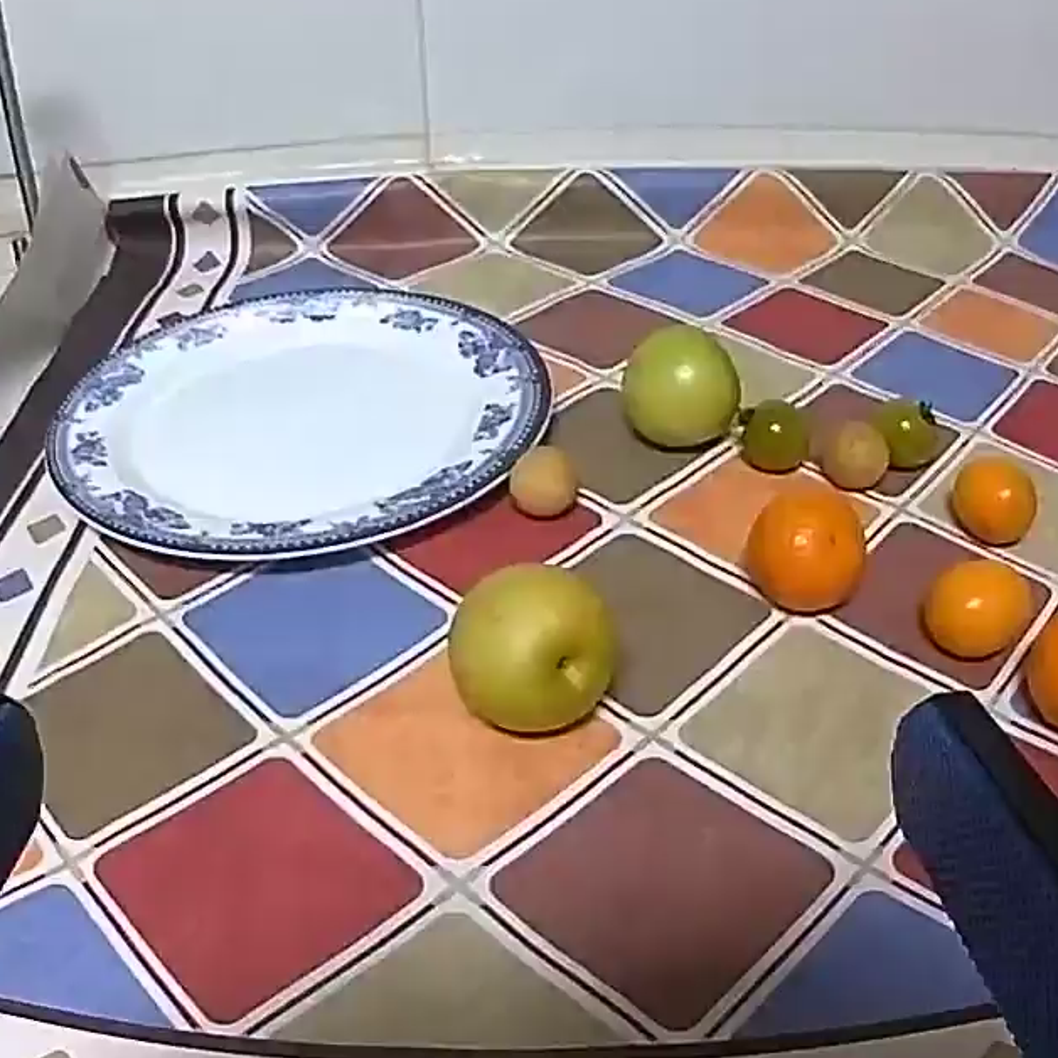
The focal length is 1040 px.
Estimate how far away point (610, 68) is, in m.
0.596
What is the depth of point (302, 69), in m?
0.592
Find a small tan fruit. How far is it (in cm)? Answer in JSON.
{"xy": [545, 479], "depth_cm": 37.7}
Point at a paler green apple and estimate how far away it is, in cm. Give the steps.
Pixel: (679, 388)
Endpoints: (682, 324), (682, 450)
Apparent size = 450 - 324 = 126 px
Actual size ≈ 5.1 cm
Distance = focal length × actual size / apparent size = 1040 × 5.1 / 126 = 42.1 cm
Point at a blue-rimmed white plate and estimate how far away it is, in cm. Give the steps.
Pixel: (479, 363)
Endpoints: (51, 439), (551, 410)
Apparent size = √((551 - 51)² + (439 - 410)²) = 501 px
Actual size ≈ 21.6 cm
Distance = focal length × actual size / apparent size = 1040 × 21.6 / 501 = 44.8 cm
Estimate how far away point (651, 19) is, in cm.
58.0
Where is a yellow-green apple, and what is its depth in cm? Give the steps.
Pixel: (533, 649)
Endpoints: (445, 650), (619, 650)
Apparent size = 619 - 445 = 174 px
Actual size ≈ 4.9 cm
Distance = focal length × actual size / apparent size = 1040 × 4.9 / 174 = 29.3 cm
